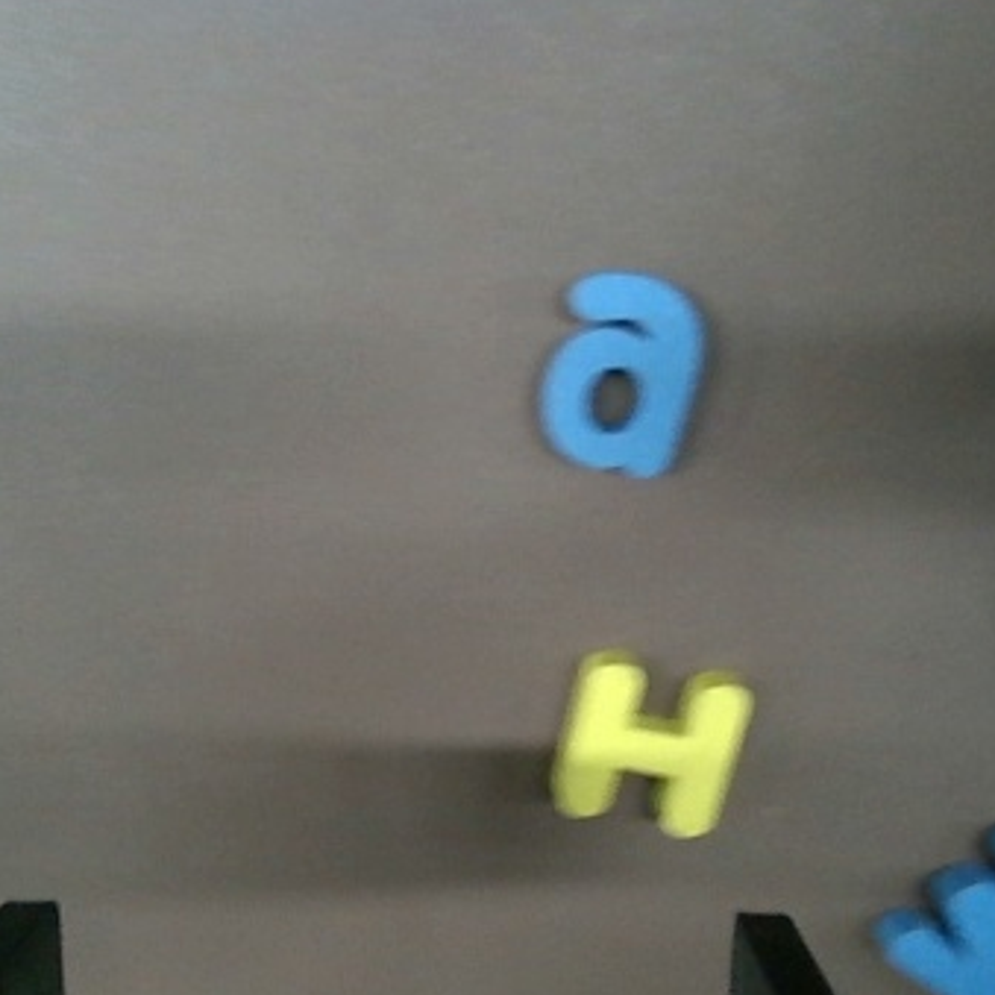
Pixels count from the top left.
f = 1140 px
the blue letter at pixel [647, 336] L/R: right
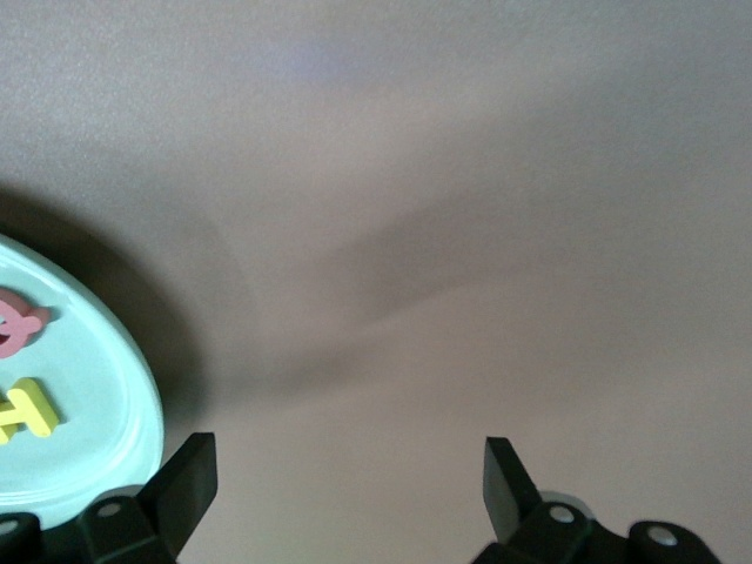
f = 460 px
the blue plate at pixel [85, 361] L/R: left
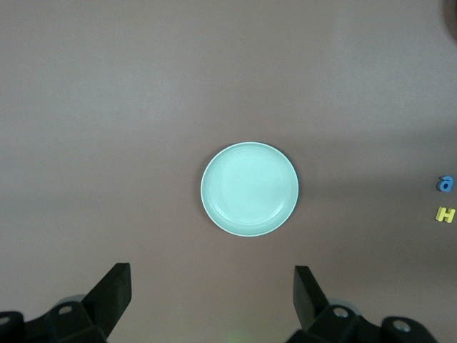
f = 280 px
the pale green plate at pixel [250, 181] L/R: right
